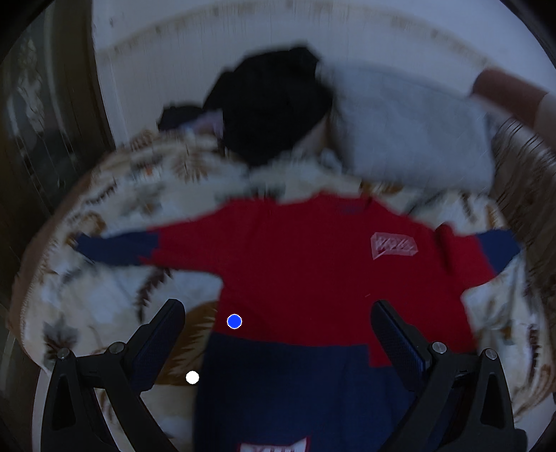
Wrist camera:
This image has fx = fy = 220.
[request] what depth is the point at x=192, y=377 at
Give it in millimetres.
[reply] 196 millimetres
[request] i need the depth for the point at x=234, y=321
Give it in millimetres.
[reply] 250 millimetres
